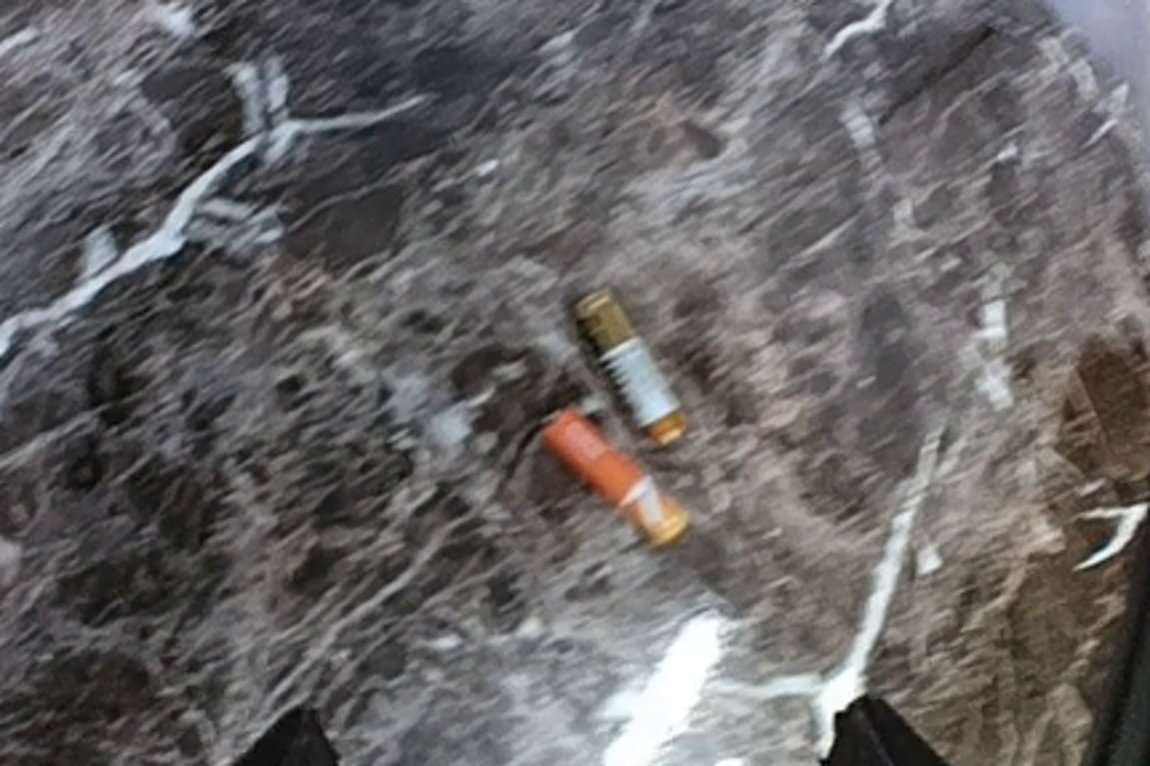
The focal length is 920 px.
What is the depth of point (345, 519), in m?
0.20
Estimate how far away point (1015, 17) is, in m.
0.44
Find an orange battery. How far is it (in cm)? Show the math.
Pixel: (572, 436)
Opposite edges: (554, 422), (678, 536)
Apparent size = √((678 − 554)² + (536 − 422)²) = 168 px
Actual size ≈ 4.3 cm
Depth = focal length × actual size ÷ apparent size = 920 × 4.3 ÷ 168 = 23.5 cm
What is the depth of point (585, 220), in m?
0.26
